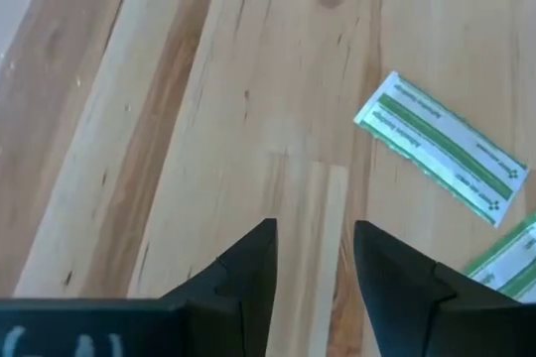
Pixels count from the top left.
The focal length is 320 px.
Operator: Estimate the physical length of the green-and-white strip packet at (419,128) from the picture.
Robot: about 9.0 cm
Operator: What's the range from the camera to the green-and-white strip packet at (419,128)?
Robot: about 16.8 cm
